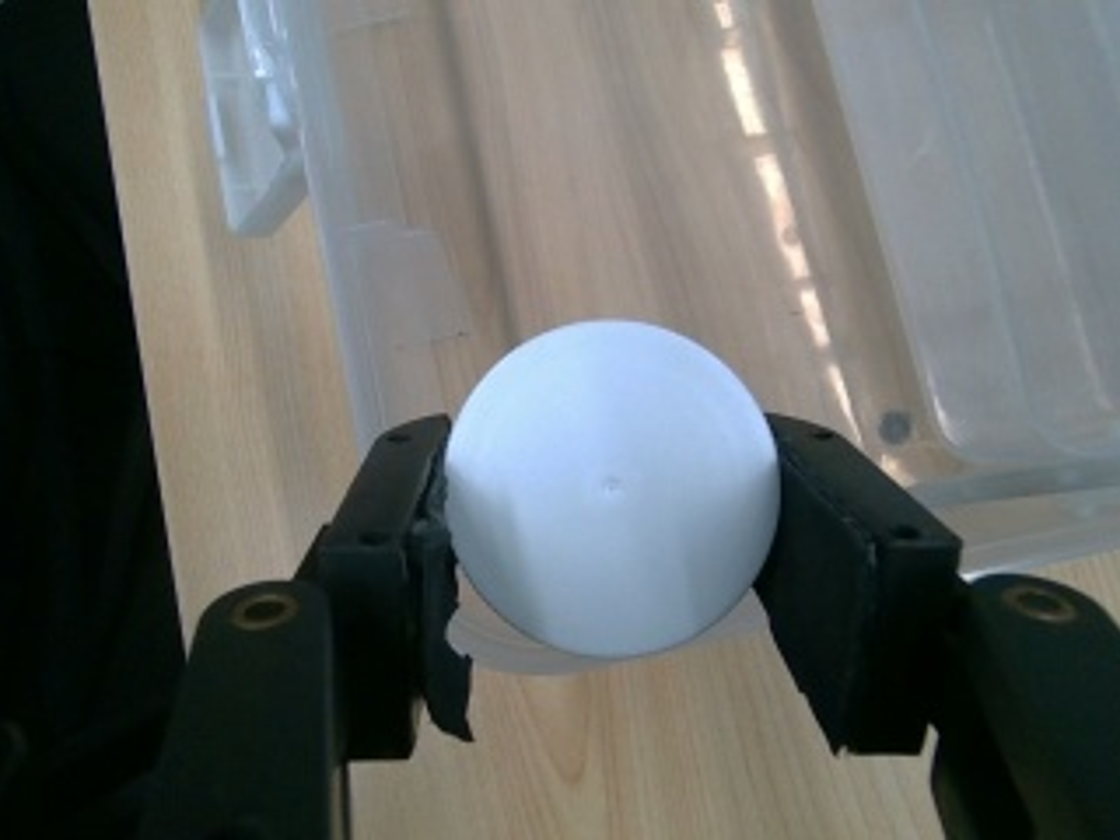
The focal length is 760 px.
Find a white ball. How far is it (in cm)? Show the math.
Pixel: (614, 481)
Endpoints: (612, 323), (612, 656)
Apparent span = 656 - 323 = 333 px
Physical span ≈ 3.9 cm
Distance from the camera = focal length * physical span / apparent span = 760 * 3.9 / 333 = 8.9 cm
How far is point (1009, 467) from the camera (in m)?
0.25
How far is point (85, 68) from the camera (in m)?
0.36
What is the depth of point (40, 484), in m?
0.29
